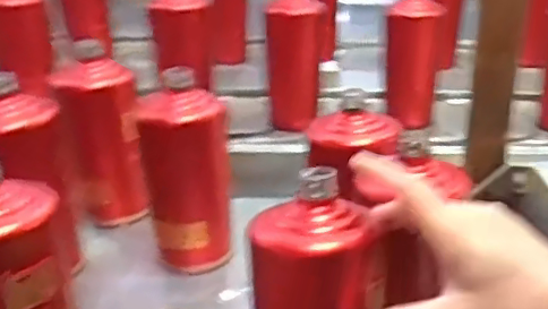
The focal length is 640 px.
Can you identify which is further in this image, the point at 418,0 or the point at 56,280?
the point at 418,0

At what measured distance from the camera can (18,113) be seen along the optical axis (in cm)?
60.6

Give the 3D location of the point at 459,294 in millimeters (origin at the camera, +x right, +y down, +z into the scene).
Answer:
(102, 77, 339)

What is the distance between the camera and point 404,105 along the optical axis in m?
1.067

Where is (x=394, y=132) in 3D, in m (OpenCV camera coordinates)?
(0.100, -0.018, 0.526)

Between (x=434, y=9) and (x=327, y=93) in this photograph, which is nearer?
(x=434, y=9)

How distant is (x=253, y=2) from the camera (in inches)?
45.84

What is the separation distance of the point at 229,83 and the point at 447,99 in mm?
351

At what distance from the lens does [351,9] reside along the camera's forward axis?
5.566 feet

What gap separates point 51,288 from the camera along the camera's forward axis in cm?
44.1

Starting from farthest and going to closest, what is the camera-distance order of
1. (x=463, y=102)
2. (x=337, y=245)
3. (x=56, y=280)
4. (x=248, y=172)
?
(x=463, y=102)
(x=248, y=172)
(x=56, y=280)
(x=337, y=245)

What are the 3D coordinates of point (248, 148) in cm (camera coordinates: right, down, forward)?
(-3.0, -0.7, 85.8)

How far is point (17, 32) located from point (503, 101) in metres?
0.646

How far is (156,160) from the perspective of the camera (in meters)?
0.624

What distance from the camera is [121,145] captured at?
73.4 centimetres

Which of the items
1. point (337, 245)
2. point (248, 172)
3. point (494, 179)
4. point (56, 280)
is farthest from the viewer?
point (248, 172)

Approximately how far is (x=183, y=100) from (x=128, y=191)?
0.200m

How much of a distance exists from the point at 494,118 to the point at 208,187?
0.277 m

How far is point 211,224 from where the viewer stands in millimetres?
650

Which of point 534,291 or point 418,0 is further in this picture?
point 418,0

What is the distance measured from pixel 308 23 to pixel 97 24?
17.39 inches

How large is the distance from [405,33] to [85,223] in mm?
491

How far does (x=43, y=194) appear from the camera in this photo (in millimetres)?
469
